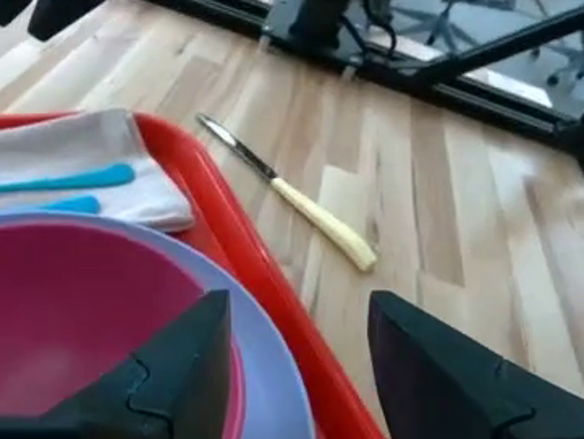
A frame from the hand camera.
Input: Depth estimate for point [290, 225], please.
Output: 42.5 cm
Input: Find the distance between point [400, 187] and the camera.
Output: 51.6 cm
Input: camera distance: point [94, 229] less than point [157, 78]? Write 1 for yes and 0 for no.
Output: 1
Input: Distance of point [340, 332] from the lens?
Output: 36.3 cm
